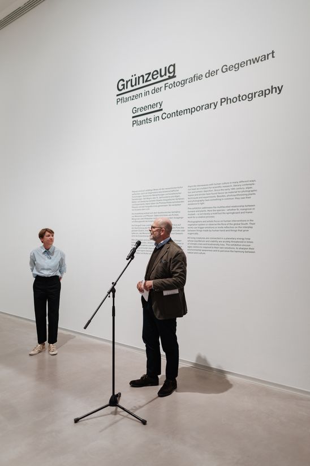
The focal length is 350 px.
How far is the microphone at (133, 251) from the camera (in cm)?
278.9
